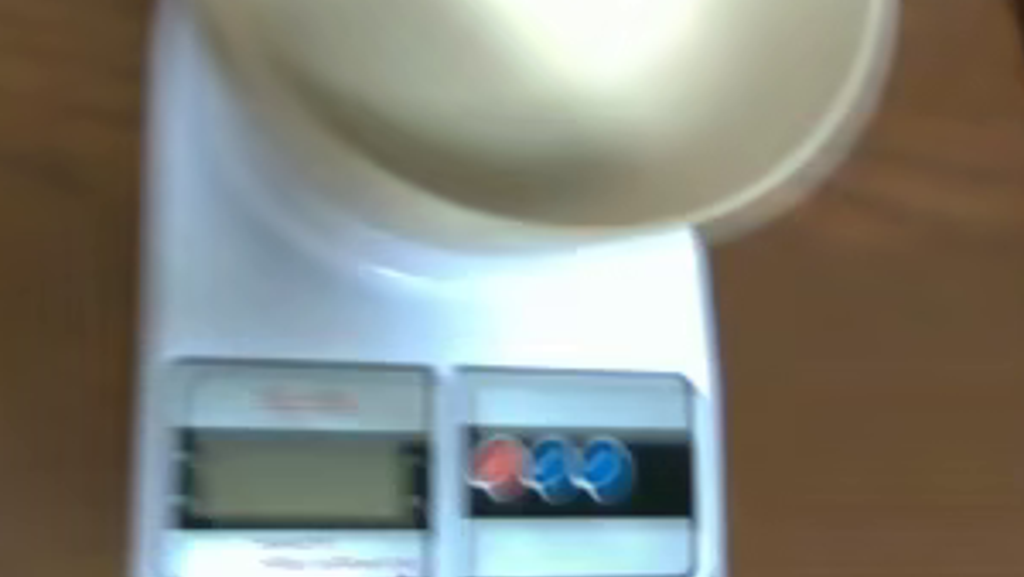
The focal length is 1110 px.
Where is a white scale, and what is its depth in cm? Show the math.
Position in the image: (431, 411)
Edges: (145, 306), (712, 323)
Span in the image = √((712 − 145)² + (323 − 306)²) = 567 px
Actual span ≈ 15.5 cm
Depth = focal length × actual span ÷ span in the image = 1110 × 15.5 ÷ 567 = 30.3 cm
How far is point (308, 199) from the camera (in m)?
0.29
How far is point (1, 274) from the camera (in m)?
0.29
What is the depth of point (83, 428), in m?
0.29
